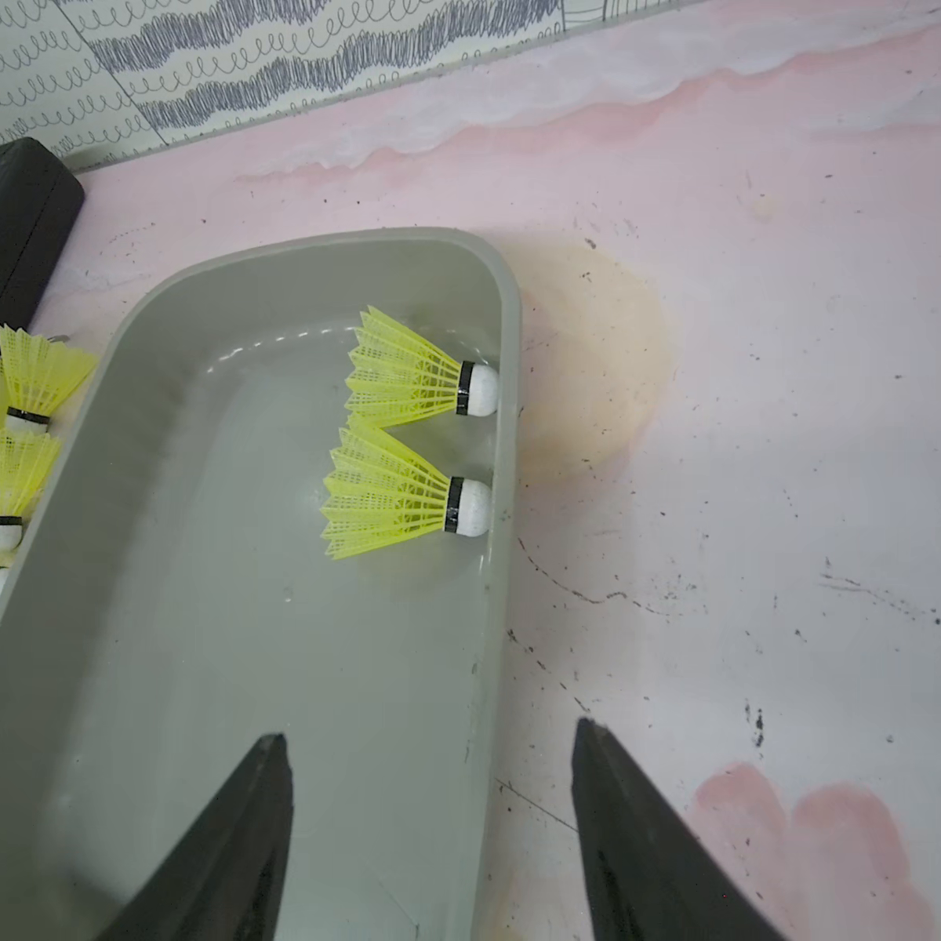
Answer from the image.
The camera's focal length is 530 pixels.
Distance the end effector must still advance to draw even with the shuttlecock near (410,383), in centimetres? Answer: 19.0 centimetres
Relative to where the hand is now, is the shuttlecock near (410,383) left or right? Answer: left
